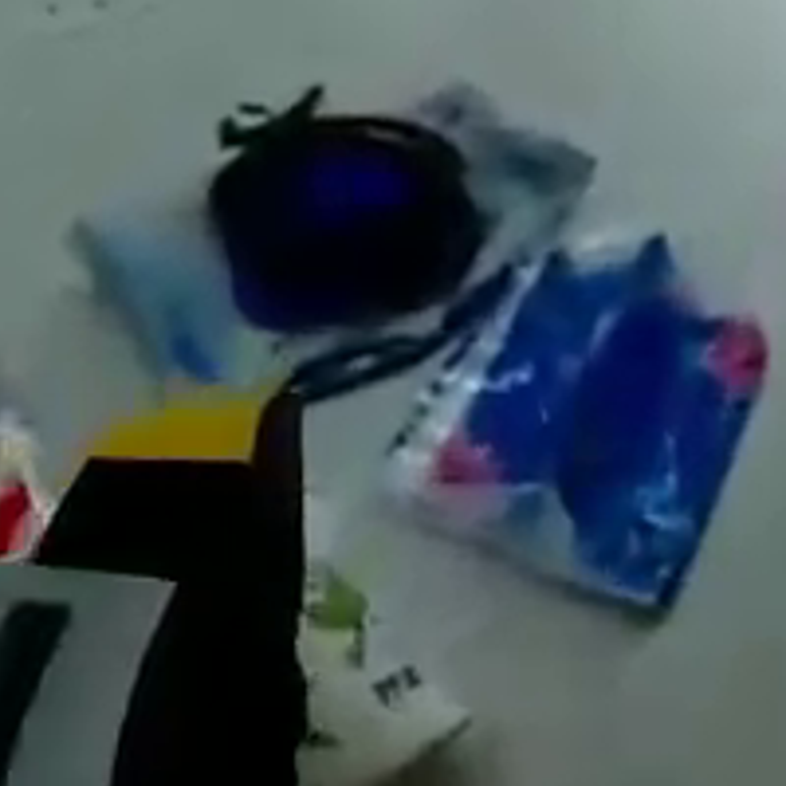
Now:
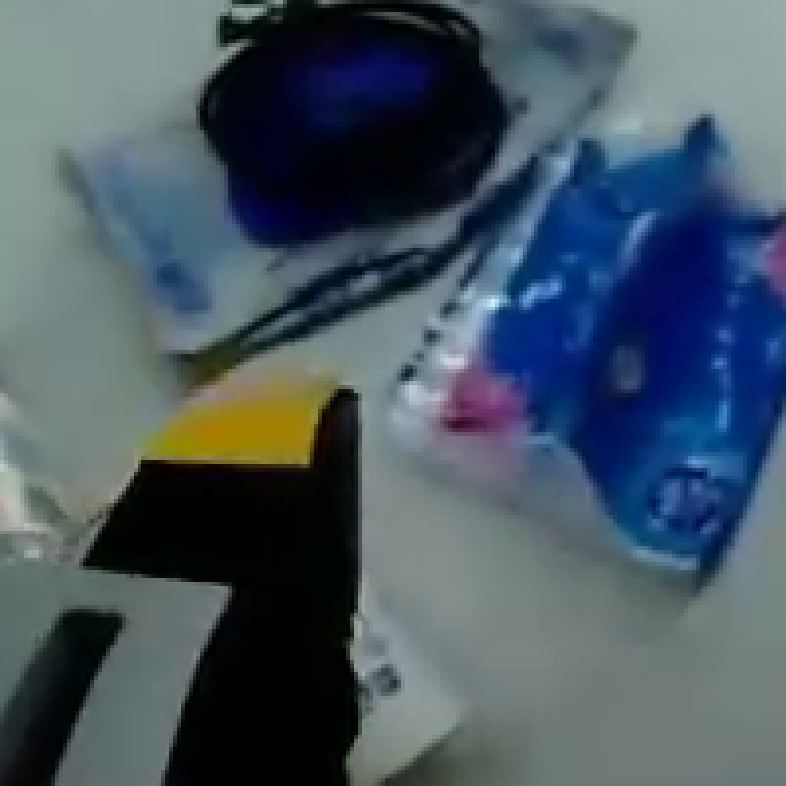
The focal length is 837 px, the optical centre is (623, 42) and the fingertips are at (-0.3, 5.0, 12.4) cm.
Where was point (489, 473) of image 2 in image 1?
[475, 520]
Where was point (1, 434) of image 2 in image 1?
[35, 468]
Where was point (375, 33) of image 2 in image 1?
[365, 149]
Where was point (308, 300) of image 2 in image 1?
[307, 377]
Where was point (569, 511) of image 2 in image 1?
[546, 554]
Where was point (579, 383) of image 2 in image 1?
[553, 449]
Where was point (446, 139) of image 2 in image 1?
[430, 246]
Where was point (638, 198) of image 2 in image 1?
[599, 302]
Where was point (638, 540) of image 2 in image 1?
[607, 577]
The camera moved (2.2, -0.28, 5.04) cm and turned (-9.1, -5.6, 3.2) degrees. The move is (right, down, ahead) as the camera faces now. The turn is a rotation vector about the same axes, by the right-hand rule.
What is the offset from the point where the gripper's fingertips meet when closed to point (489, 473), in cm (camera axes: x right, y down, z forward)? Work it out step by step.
In image 1: (475, 520)
Lens distortion: too large to triangulate
Depth ≈ 21.0 cm
Right of the camera ≈ -3.8 cm
Down from the camera ≈ 12.1 cm
Offset = (right, down, depth) - fingertips = (-3.8, 12.1, 21.0) - (-0.3, 5.0, 12.4) = (-3.5, 7.1, 8.6) cm
Would closing now pinch that exact spot? no
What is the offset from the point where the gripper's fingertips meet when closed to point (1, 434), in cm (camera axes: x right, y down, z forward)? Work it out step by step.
In image 1: (35, 468)
Lens distortion: too large to triangulate
Depth ≈ 16.1 cm
Right of the camera ≈ -16.9 cm
Down from the camera ≈ 10.6 cm
Offset = (right, down, depth) - fingertips = (-16.9, 10.6, 16.1) - (-0.3, 5.0, 12.4) = (-16.6, 5.6, 3.7) cm
Would closing now pinch that exact spot? no
